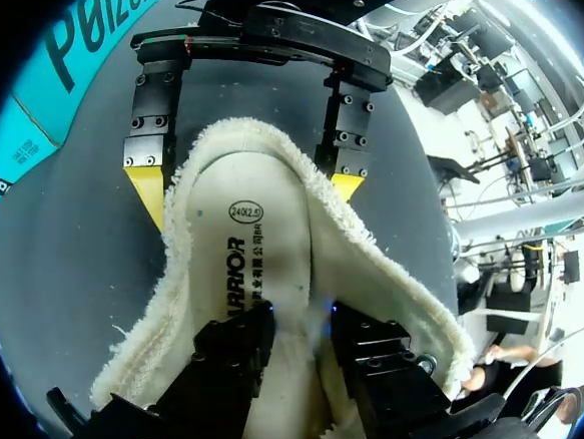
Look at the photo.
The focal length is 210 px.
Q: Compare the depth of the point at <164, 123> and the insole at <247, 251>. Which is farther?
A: the insole at <247, 251>
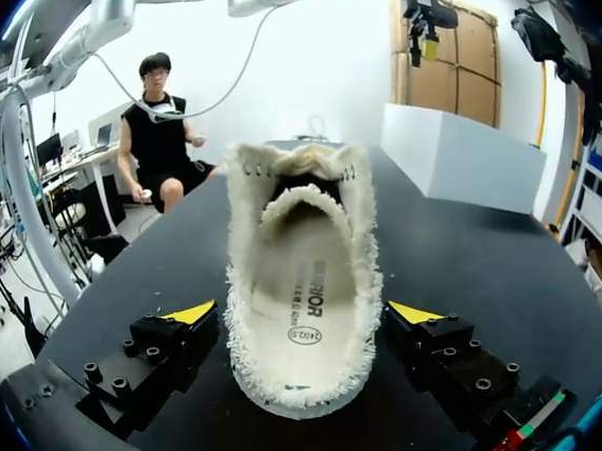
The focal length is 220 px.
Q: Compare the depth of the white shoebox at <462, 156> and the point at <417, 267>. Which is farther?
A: the white shoebox at <462, 156>
